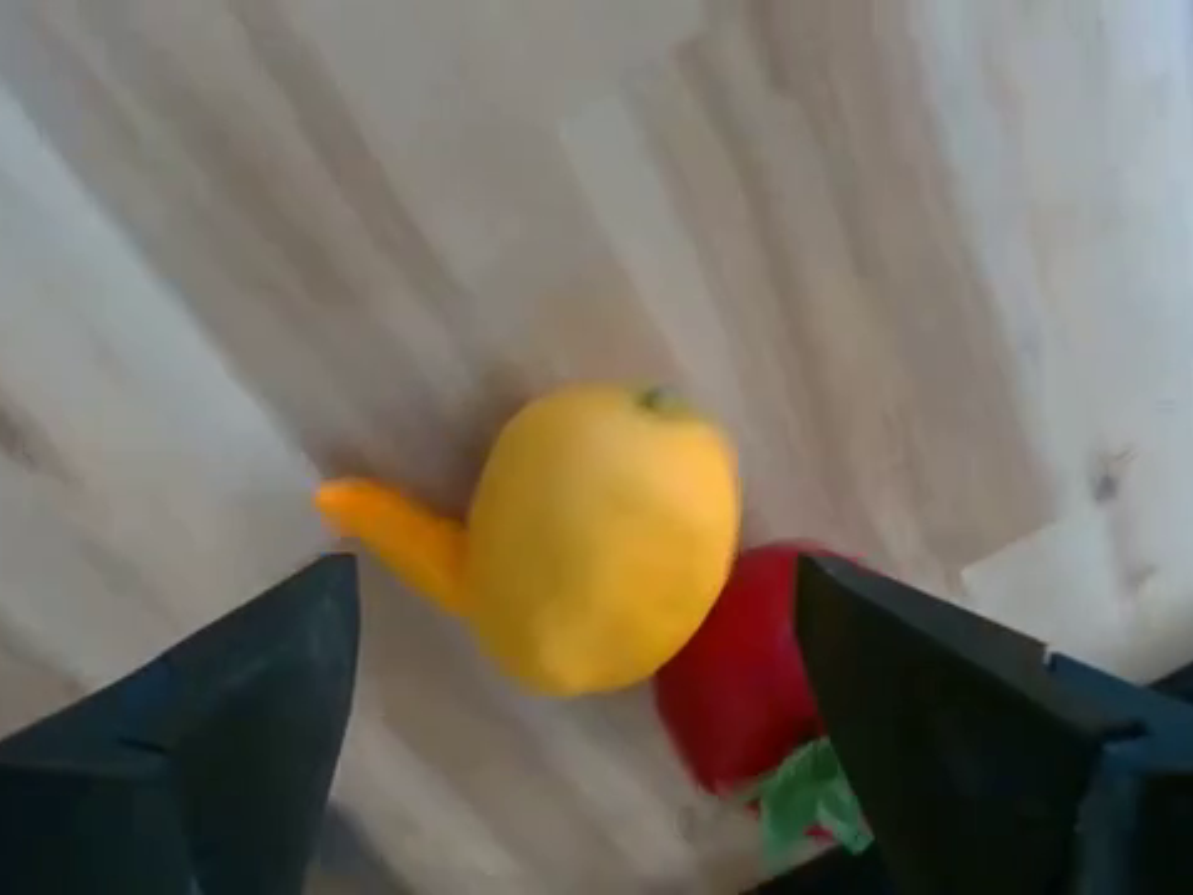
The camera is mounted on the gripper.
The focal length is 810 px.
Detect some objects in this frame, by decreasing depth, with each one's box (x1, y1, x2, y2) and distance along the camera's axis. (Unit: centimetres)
1. red strawberry: [654, 542, 830, 796], 19.4 cm
2. orange carrot: [313, 477, 470, 617], 19.0 cm
3. yellow mango: [318, 385, 741, 696], 15.6 cm

